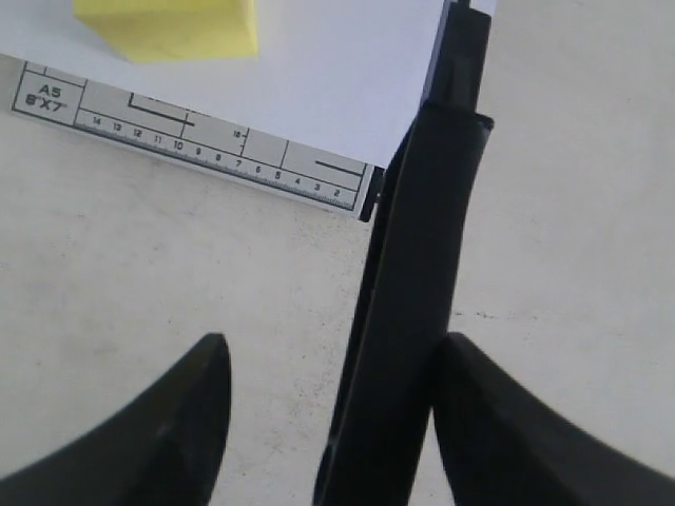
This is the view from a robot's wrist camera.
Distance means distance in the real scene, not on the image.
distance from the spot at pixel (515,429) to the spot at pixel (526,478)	0.9 centimetres.
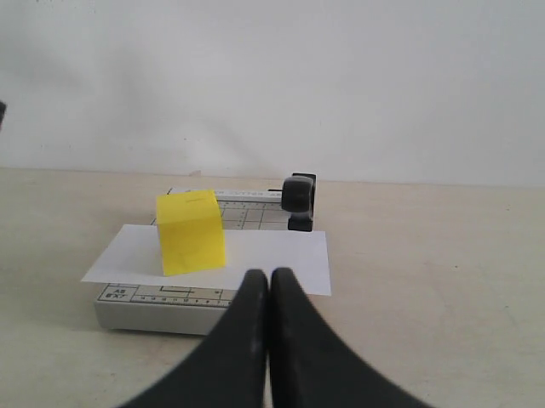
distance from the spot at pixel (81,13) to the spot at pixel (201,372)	67.7 centimetres.
